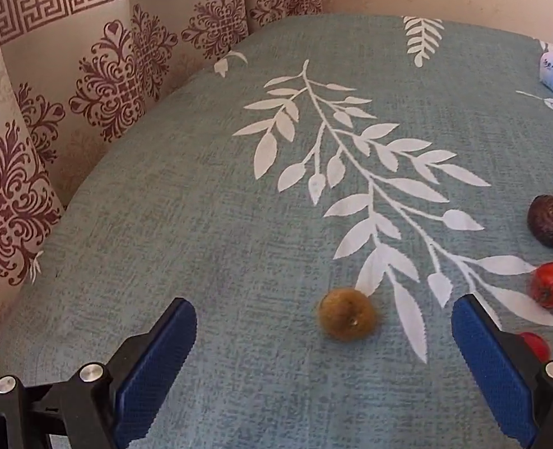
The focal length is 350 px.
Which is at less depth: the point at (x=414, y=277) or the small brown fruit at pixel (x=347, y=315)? The small brown fruit at pixel (x=347, y=315).
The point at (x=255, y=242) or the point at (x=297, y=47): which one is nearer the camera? The point at (x=255, y=242).
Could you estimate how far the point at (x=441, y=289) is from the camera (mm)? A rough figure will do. Approximately 172 mm.
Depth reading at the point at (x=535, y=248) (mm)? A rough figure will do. Approximately 178 mm.
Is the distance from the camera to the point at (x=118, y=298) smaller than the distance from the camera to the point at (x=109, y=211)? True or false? True.
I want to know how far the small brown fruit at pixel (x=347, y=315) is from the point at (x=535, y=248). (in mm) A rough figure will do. Approximately 139 mm.
